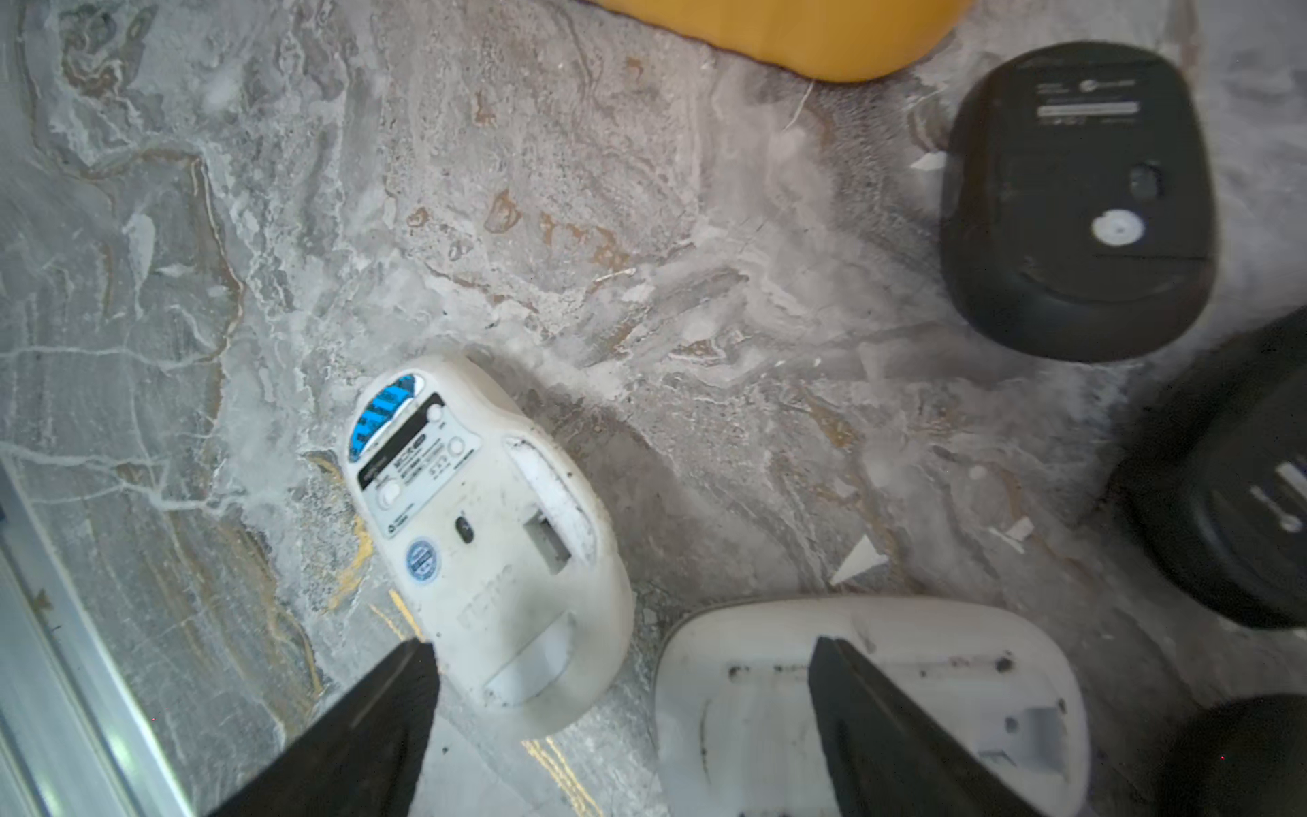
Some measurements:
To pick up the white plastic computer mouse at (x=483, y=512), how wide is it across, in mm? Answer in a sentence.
For the white plastic computer mouse at (x=483, y=512), the width is 59 millimetres.
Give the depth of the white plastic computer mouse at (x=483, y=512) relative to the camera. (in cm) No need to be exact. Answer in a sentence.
The white plastic computer mouse at (x=483, y=512) has a depth from the camera of 13 centimetres.
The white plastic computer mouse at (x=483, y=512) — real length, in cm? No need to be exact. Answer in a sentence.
In real life, the white plastic computer mouse at (x=483, y=512) is about 10 centimetres long.
